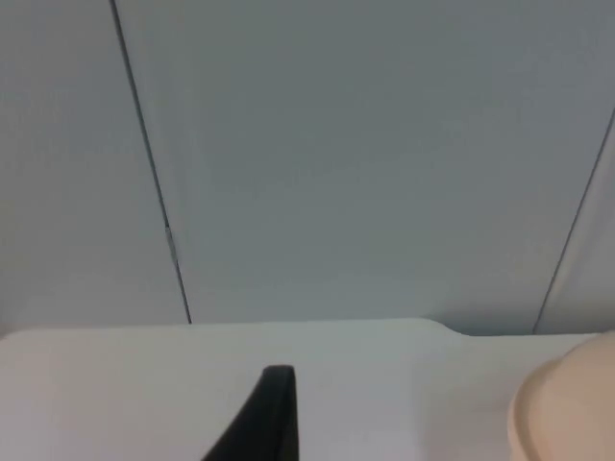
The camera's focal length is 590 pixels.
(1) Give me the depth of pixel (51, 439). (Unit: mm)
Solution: 556 mm
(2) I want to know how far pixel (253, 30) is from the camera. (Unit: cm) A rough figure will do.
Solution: 45 cm
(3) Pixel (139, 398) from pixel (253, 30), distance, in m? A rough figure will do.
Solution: 0.37 m
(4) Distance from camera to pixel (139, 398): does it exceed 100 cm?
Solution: no
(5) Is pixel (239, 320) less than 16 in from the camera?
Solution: no
